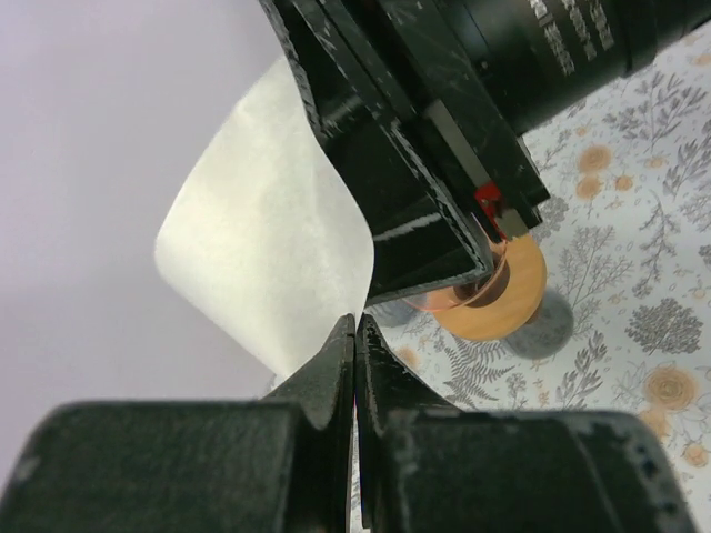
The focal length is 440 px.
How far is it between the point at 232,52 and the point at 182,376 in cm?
49.4

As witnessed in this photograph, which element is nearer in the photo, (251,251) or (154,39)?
(251,251)

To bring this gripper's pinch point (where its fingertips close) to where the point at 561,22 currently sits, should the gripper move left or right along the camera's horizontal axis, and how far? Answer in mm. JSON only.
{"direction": "right", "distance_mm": 50}

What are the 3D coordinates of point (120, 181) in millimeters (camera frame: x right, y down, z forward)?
(-316, -113, 564)

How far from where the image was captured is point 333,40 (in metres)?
0.110

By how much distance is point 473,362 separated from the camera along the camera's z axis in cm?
54.7

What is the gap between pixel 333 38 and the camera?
110mm

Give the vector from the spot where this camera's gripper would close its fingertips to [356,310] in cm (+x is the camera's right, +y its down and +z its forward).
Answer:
(0.0, -0.5, 0.1)

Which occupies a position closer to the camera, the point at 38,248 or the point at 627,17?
the point at 627,17

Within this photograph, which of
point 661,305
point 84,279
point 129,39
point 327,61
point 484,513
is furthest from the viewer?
point 84,279

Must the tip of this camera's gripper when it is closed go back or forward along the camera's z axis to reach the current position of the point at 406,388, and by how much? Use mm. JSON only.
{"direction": "back", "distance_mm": 64}

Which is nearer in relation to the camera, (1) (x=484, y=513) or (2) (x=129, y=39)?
(1) (x=484, y=513)

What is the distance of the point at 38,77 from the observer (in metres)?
0.487

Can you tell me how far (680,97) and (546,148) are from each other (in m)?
0.156

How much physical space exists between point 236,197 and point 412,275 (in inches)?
2.83

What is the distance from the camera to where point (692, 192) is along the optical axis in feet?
1.500

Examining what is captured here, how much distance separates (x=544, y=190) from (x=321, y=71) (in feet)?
0.226

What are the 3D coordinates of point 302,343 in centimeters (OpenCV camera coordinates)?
(-2.1, 2.7, 15.3)

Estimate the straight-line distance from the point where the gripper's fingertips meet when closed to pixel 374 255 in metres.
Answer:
0.026

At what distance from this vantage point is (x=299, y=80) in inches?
4.64

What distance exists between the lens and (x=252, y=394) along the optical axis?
0.784m

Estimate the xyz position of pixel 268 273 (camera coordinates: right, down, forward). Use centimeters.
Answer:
(-3.4, 0.2, 16.0)

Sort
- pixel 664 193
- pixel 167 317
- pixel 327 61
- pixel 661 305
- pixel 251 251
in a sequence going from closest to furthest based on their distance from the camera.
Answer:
1. pixel 327 61
2. pixel 251 251
3. pixel 661 305
4. pixel 664 193
5. pixel 167 317

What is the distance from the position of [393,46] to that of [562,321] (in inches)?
17.99

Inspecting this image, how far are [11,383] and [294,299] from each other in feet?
1.973

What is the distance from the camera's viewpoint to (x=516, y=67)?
11.1cm

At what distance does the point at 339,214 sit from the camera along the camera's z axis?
0.149 meters
